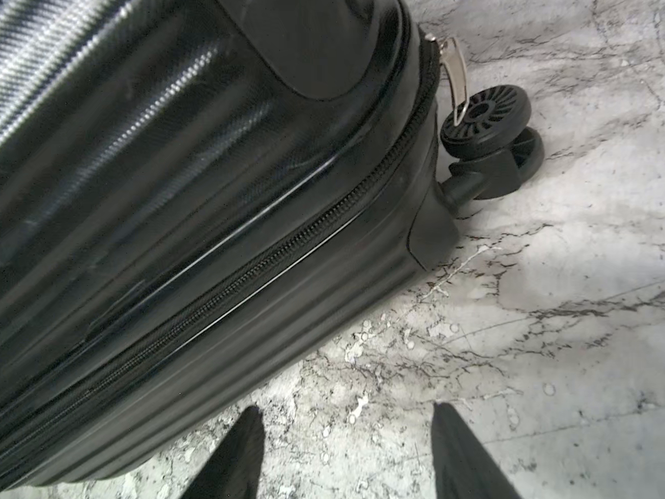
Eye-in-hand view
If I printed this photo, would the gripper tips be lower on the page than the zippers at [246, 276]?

Yes

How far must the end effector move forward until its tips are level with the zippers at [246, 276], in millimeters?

54mm

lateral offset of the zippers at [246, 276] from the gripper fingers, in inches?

Left by 1.7in

